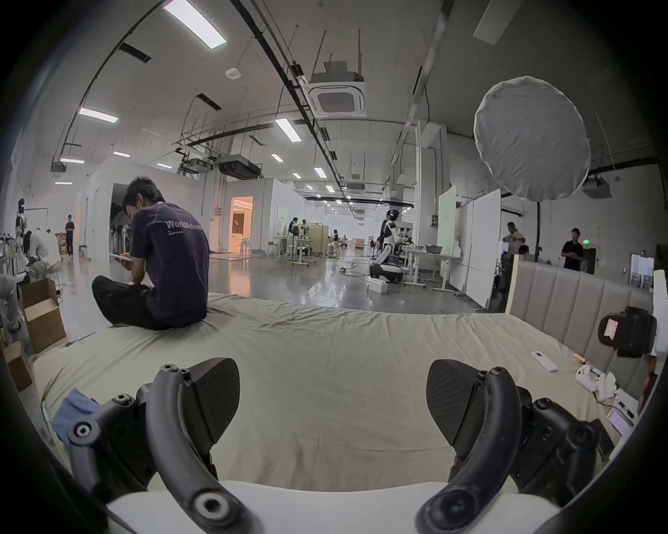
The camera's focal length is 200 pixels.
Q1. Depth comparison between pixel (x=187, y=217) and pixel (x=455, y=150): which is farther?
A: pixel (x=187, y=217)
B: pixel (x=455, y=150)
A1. B: pixel (x=455, y=150)

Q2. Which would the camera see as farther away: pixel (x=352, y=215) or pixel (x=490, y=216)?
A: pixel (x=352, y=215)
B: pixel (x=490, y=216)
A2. A: pixel (x=352, y=215)

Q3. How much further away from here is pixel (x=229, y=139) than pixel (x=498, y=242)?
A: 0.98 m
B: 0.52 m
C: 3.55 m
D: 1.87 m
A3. C: 3.55 m

